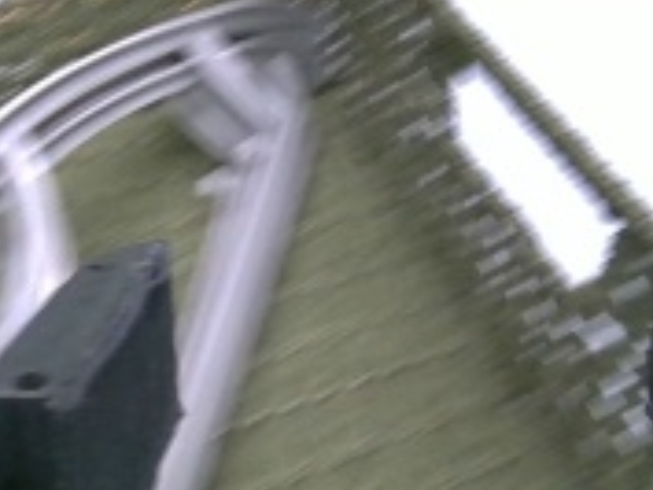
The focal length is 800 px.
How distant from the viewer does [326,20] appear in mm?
351

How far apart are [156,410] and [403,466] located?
18.2cm

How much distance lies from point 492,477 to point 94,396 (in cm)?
20.7

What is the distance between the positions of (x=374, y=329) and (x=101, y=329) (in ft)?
0.720

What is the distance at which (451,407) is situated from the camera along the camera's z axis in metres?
0.273

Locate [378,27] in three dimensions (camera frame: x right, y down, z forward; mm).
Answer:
(19, -81, 298)

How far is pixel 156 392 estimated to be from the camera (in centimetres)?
9.1

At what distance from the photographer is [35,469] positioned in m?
0.069

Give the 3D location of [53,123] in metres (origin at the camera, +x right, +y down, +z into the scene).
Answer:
(-0.100, -0.044, 0.292)

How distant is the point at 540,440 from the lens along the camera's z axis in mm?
261

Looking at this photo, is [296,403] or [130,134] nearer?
[296,403]

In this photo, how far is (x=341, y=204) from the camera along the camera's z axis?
0.336 m

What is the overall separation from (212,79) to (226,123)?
19mm

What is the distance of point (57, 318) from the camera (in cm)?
8.3

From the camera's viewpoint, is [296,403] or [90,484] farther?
[296,403]

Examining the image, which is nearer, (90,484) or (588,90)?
(90,484)

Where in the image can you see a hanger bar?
(237, 292)

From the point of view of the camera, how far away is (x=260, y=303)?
301 millimetres
